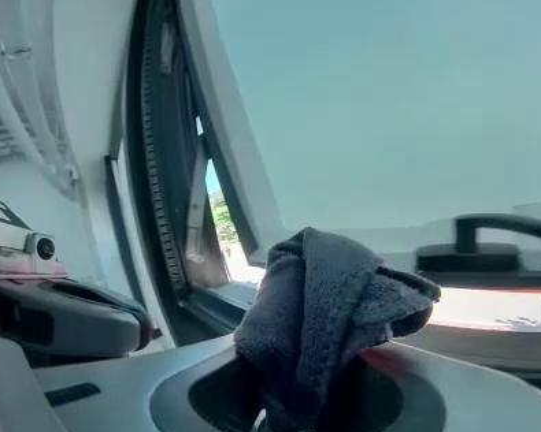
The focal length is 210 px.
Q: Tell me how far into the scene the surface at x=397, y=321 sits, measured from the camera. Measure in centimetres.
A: 6.2 cm.
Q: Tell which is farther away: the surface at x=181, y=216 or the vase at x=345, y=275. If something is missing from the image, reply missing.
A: missing
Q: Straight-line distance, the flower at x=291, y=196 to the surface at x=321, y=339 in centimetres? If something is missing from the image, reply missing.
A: missing
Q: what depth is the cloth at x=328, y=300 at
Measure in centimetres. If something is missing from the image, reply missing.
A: 7.3 cm.
